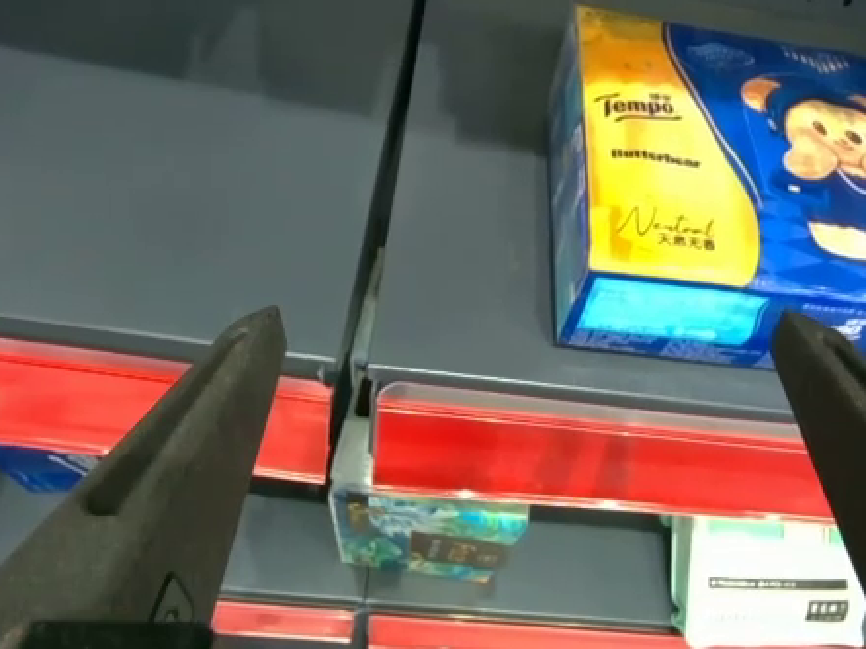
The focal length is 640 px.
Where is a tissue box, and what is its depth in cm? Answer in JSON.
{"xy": [429, 536], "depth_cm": 50.6}
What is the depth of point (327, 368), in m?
0.221
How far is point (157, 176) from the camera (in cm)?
25.3
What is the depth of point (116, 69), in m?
0.281
